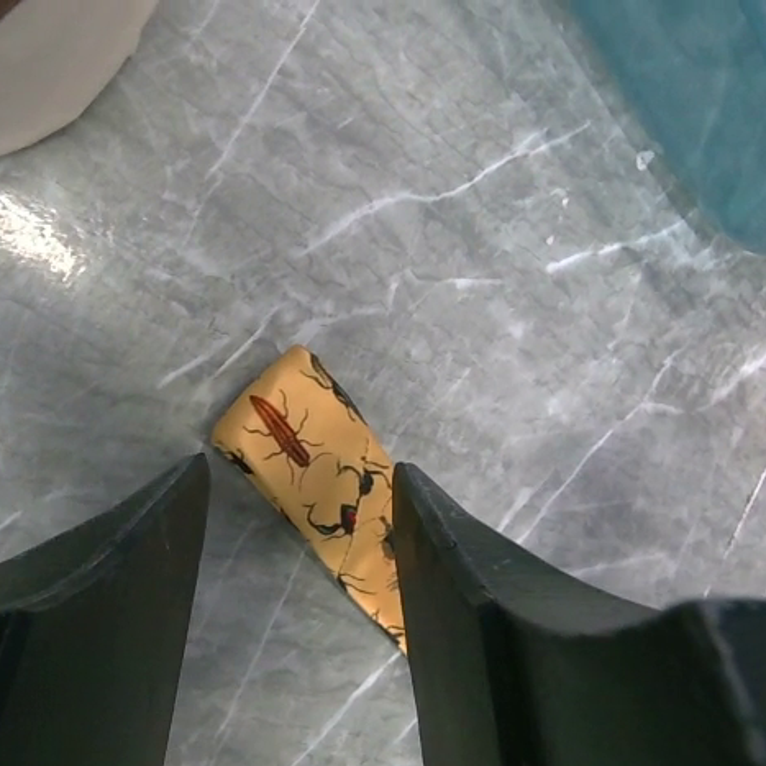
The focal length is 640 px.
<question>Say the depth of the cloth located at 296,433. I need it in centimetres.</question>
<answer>17.3 centimetres.</answer>
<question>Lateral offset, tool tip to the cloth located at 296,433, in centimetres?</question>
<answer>0.2 centimetres left.</answer>
